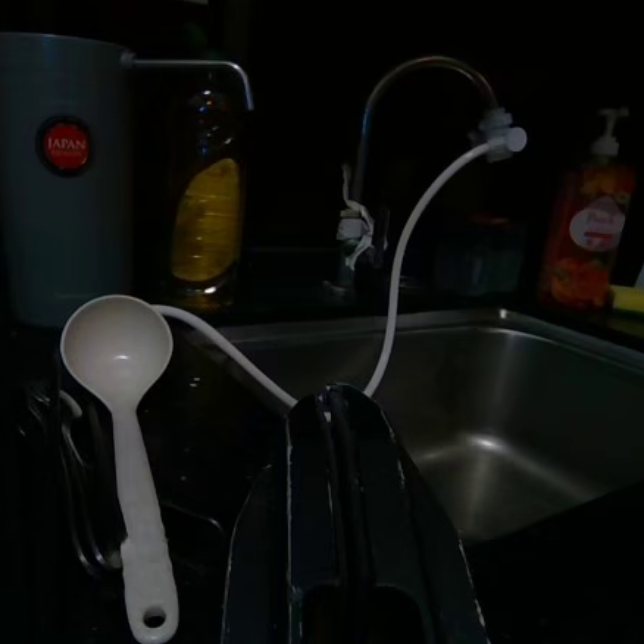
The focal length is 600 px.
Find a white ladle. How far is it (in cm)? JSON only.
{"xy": [116, 346], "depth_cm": 39.9}
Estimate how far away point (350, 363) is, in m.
0.719
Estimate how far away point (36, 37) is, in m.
0.445
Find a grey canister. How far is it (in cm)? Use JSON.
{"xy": [53, 88], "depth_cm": 45.8}
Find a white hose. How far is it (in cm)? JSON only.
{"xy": [194, 321], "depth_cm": 59.1}
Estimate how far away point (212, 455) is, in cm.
33.7
